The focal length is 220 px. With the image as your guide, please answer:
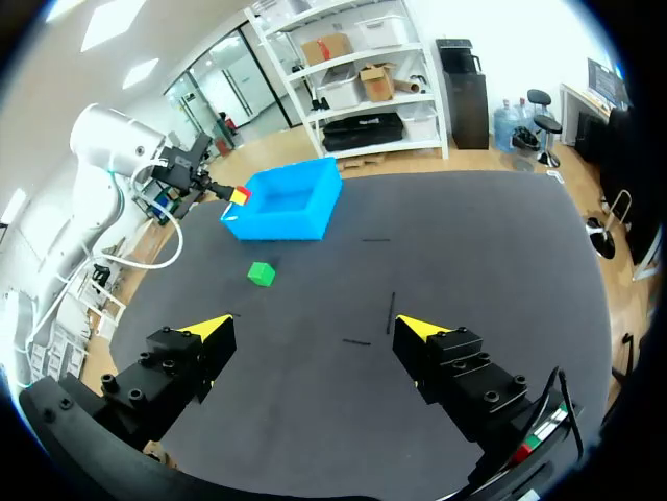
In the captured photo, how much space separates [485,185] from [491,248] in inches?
5.96

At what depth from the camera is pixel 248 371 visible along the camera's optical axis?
274 mm

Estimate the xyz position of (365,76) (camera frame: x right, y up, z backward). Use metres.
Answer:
(0.293, 1.128, -1.161)

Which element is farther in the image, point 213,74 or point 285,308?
point 213,74

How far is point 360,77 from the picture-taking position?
1.31m

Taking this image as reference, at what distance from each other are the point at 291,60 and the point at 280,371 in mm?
3531

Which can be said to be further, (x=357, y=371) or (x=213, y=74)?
(x=213, y=74)

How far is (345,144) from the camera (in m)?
1.79

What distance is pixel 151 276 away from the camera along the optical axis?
587 mm

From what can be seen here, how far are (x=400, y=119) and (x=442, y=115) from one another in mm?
388

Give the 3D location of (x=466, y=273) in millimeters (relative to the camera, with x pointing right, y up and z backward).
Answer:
(193, -41, -248)

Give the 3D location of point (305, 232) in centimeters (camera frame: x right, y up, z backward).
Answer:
(-2.8, 2.0, -38.5)

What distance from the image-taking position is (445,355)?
6.3 centimetres

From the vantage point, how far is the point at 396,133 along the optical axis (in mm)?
1587

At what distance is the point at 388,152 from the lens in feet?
6.04

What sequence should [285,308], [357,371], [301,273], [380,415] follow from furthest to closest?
[301,273] > [285,308] > [357,371] > [380,415]

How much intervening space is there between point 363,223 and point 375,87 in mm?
1390

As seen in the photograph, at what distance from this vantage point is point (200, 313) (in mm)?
384

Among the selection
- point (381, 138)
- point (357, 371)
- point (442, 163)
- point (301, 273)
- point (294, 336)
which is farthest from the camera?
point (381, 138)

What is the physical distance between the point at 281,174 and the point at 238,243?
0.626ft

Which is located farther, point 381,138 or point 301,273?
point 381,138

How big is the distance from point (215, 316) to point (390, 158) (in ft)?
6.07

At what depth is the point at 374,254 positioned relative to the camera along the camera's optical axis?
1.084ft
